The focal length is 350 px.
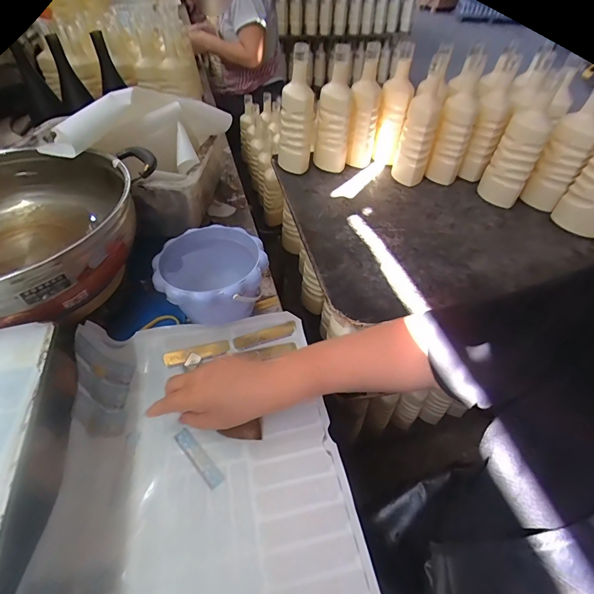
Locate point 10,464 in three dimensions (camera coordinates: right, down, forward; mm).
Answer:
(-242, 141, 292)

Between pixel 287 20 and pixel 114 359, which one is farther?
pixel 287 20

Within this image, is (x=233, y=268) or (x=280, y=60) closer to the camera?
(x=233, y=268)

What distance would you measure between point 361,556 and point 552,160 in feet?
2.677

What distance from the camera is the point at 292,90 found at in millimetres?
738

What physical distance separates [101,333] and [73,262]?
0.137 meters

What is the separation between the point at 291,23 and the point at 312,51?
0.254 meters

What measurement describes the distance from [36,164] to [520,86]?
3.299ft

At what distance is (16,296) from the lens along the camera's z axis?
36.5 cm

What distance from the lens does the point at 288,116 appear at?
30.94 inches

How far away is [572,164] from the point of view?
71.5 centimetres

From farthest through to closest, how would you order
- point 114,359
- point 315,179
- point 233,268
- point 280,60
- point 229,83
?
point 229,83 > point 280,60 > point 315,179 > point 233,268 > point 114,359

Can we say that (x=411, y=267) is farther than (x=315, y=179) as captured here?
No

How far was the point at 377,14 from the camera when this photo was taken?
206.0 centimetres

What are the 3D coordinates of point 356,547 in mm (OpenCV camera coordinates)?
(61, 258, 356)

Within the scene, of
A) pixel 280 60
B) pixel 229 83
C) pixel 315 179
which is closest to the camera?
pixel 315 179

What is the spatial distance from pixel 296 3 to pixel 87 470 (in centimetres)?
238.0

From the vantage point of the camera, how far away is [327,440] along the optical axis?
1.407 ft

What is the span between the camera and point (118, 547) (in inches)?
13.80

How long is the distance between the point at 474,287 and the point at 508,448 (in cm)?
40.7

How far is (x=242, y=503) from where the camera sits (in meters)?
0.380

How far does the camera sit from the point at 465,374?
1.053ft

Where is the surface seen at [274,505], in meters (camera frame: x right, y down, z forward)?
(-0.025, 0.231, 0.382)
